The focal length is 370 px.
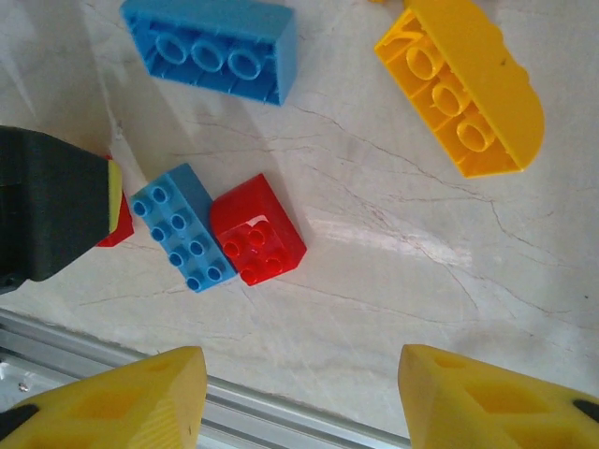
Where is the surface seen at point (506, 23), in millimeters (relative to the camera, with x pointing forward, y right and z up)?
(133, 77, 74)

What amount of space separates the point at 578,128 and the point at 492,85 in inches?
2.04

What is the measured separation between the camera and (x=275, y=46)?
0.131 meters

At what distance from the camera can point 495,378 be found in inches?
2.78

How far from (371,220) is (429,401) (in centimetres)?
11.2

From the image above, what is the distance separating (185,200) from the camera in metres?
0.183

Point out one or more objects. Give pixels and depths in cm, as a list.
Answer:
- long blue brick (216,48): 13.6 cm
- yellow brick (463,89): 12.2 cm

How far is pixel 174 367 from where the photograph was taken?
3.05 inches

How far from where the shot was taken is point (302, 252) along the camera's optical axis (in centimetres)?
18.9

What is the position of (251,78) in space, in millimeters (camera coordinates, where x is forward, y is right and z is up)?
(144, -17, 58)

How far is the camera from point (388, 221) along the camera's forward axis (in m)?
0.176

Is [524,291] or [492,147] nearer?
[492,147]

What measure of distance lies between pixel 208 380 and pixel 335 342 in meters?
0.107

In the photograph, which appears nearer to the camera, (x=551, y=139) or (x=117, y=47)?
(x=551, y=139)

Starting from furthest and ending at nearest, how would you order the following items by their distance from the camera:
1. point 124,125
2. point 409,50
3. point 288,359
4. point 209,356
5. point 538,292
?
point 209,356 > point 288,359 > point 124,125 > point 538,292 > point 409,50

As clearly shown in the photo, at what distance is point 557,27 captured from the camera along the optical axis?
129mm

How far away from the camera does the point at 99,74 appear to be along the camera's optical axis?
190mm

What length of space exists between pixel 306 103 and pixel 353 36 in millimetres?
33
